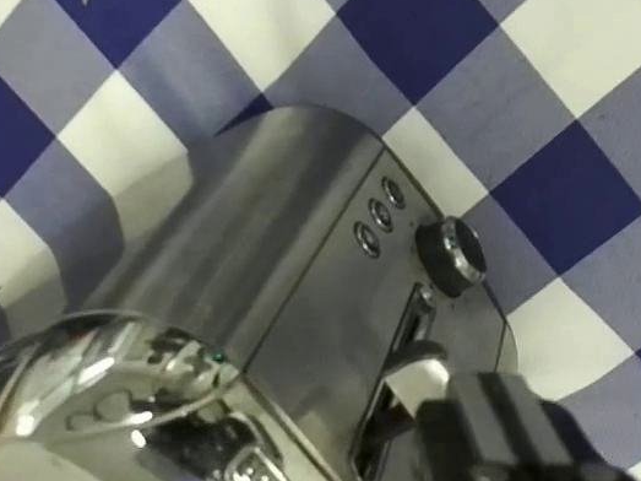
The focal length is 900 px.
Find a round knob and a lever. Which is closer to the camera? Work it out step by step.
Round knob: pixel (452, 254), depth ≈ 30.6 cm
Lever: pixel (421, 371), depth ≈ 22.8 cm
Compare the depths: 22.8 < 30.6
Answer: lever
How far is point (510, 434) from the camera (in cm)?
14.5
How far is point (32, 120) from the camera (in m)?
0.379
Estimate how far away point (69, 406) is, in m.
0.201
